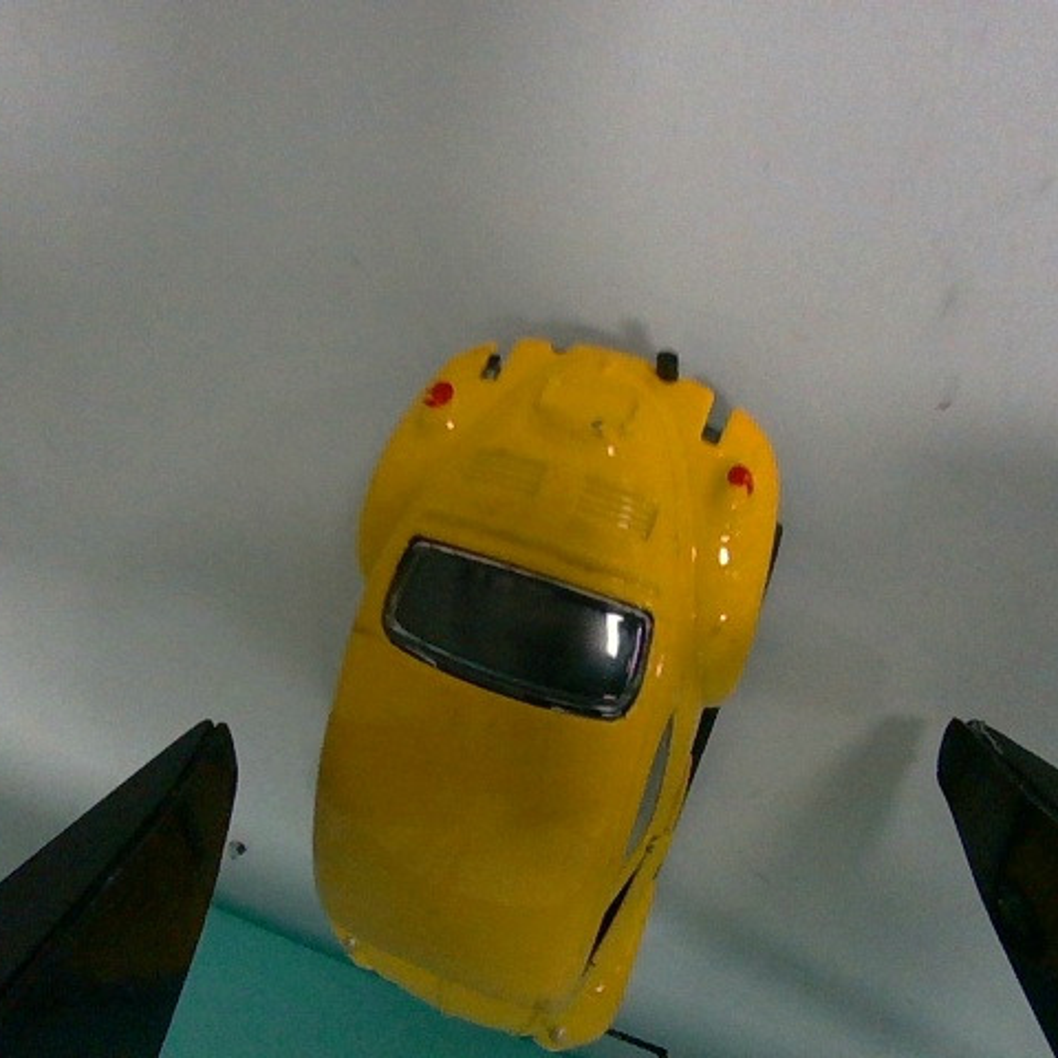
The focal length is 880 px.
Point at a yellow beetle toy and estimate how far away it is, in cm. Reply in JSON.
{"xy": [541, 684], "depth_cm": 7.9}
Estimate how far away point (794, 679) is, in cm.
10.8
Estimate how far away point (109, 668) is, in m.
0.153
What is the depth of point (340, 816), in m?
0.090
